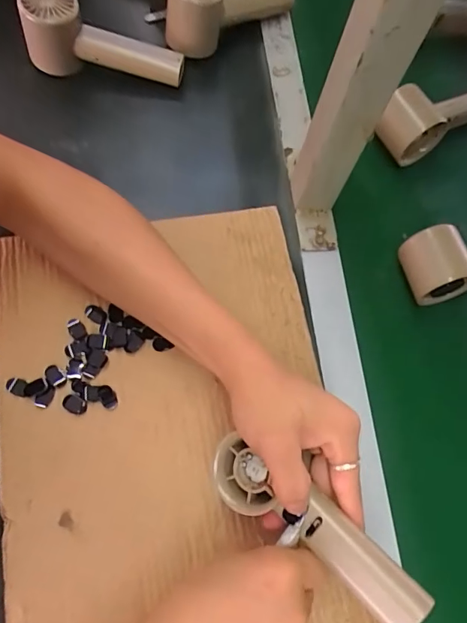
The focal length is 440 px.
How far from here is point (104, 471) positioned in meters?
0.342

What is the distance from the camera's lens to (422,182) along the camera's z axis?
1.634ft

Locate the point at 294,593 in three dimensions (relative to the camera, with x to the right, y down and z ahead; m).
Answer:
(0.037, 0.173, 0.253)

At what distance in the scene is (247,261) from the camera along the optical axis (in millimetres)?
426

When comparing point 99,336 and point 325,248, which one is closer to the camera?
point 99,336

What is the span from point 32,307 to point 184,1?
34.3cm

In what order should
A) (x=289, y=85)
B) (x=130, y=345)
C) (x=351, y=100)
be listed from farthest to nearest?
(x=289, y=85), (x=130, y=345), (x=351, y=100)

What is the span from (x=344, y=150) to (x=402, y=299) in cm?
17.2

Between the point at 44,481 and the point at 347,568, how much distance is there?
233 mm

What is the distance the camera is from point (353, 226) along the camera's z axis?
1.592 ft

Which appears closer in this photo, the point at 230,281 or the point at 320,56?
the point at 230,281

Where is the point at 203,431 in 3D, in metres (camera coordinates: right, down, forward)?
(-0.024, 0.101, 0.355)

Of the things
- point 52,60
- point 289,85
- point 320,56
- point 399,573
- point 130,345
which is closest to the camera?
point 399,573

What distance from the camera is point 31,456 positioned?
1.115 feet

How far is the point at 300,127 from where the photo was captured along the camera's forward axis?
1.718ft

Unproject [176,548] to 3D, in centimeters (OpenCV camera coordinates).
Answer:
(-4.3, 18.1, 31.9)

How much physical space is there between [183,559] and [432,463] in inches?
13.07

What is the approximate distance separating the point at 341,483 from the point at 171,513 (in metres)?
0.136

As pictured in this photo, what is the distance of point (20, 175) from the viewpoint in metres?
0.333

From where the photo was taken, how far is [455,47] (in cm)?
57.3

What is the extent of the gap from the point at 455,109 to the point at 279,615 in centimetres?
51.1

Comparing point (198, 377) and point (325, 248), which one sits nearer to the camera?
point (198, 377)

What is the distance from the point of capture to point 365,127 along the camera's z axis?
359mm
